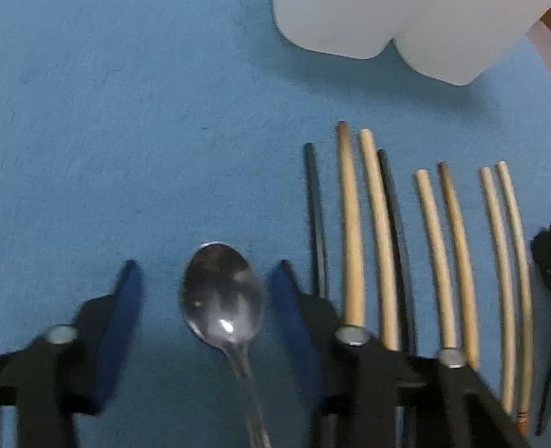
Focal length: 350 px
### Could you figure out which of pixel [338, 291] and the metal spoon at [223, 302] is farther away? Answer in a sentence.
Of the two, pixel [338, 291] and the metal spoon at [223, 302], the farther is pixel [338, 291].

### How far is pixel [241, 399] from me, looking through this camera? Answer in a sentence.
The camera is separated from pixel [241, 399] by 126mm.

### Could you estimate how much farther pixel [300, 144] is from the camera than pixel [98, 346]? Answer in a sentence.
In this image, pixel [300, 144] is behind pixel [98, 346] by roughly 87mm.

### Can you estimate how far pixel [338, 291] is from the metal spoon at [223, 302]? Answer in a sentence.
The direct distance between the metal spoon at [223, 302] and pixel [338, 291] works out to 51mm.

### Give the 3D distance separating pixel [381, 114] and pixel [310, 47]. Answer in a sentence.
The 3D distance between pixel [381, 114] and pixel [310, 47] comes to 53mm.

### What's the camera's distance to pixel [266, 68]? Answer in a sentence.
The distance between the lens and pixel [266, 68] is 169mm.

### Less than 400mm from the camera: is that where pixel [310, 47] is?
Yep

### Estimate how far from the lens pixel [381, 114] is. Answer in a sentence.
Pixel [381, 114] is at a depth of 180mm.

